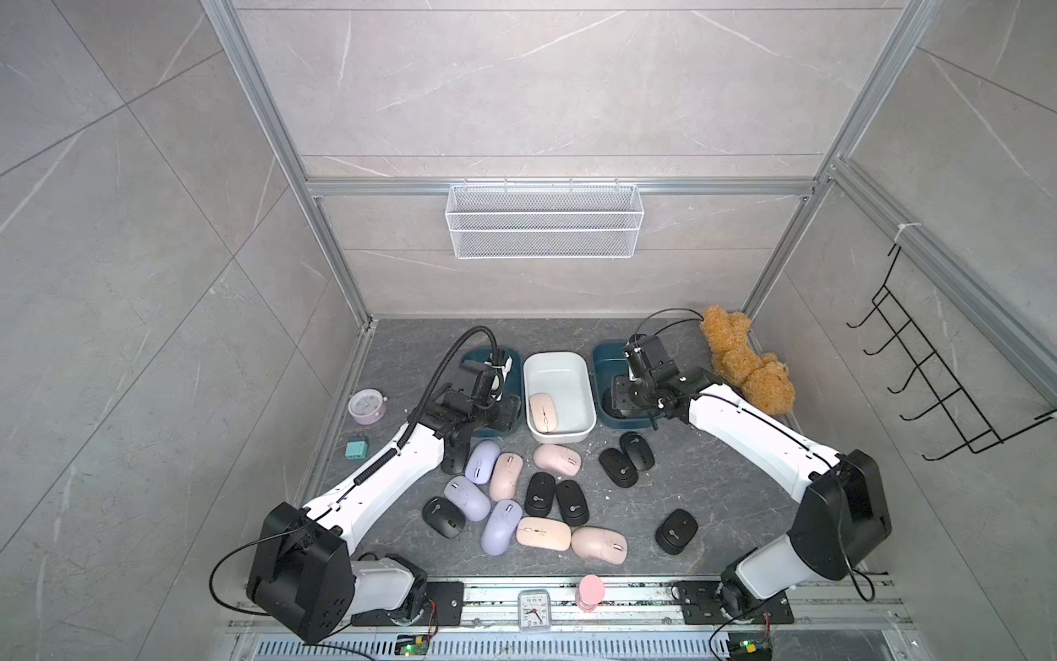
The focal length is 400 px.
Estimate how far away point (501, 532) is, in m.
0.815
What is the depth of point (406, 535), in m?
0.836
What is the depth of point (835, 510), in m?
0.426
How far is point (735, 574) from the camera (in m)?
0.656
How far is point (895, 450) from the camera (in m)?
0.770
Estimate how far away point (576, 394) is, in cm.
105.9
